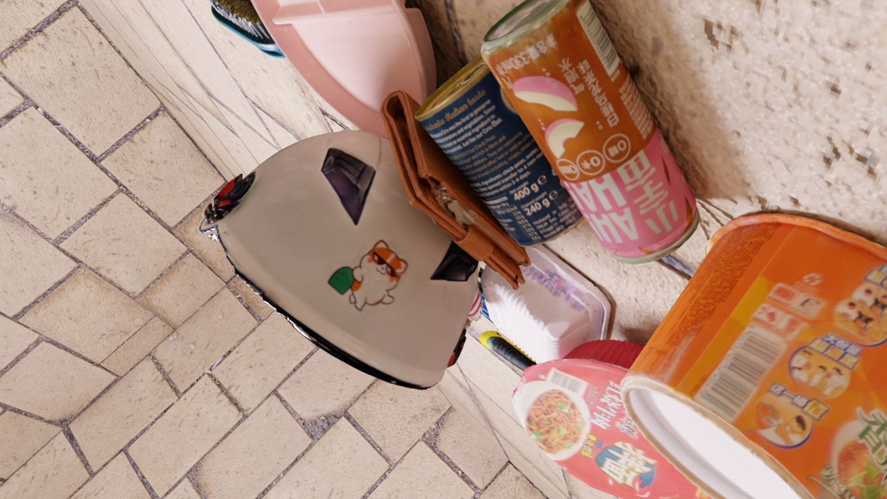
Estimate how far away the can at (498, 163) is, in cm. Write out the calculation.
Endpoints: (447, 80), (553, 239)
True span: about 12.1 cm
Apparent span = sqrt((553 - 447)^2 + (239 - 80)^2) = 191 px
Focal length: about 640 px
Distance = focal length * true span / apparent span = 640 * 12.1 / 191 = 40.5 cm
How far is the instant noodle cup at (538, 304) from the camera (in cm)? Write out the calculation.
Endpoints: (485, 268), (580, 344)
True span: about 12.5 cm
Apparent span = sqrt((580 - 485)^2 + (344 - 268)^2) = 122 px
Distance = focal length * true span / apparent span = 640 * 12.5 / 122 = 65.6 cm
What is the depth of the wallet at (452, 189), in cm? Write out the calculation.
Endpoints: (380, 105), (515, 289)
True span: about 16.0 cm
Apparent span = sqrt((515 - 380)^2 + (289 - 105)^2) = 228 px
Distance = focal length * true span / apparent span = 640 * 16.0 / 228 = 44.9 cm
